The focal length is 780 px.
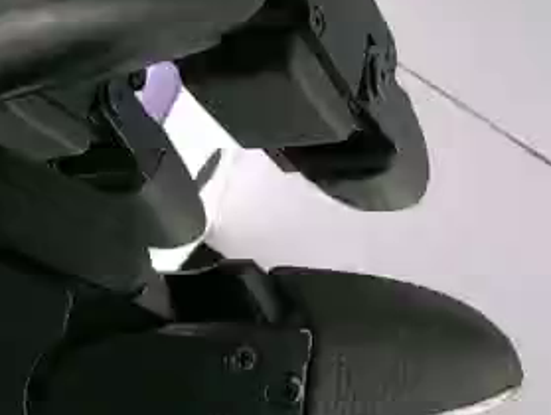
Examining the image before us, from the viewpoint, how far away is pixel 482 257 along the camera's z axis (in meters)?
0.642

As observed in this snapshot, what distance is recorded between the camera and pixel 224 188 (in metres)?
0.760

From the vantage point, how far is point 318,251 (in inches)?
29.24

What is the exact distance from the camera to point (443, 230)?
649mm

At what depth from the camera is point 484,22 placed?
1.732 ft

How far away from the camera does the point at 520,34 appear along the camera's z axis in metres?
0.519

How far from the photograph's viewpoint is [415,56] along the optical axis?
0.572m

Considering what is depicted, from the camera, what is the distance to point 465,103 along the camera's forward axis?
572mm
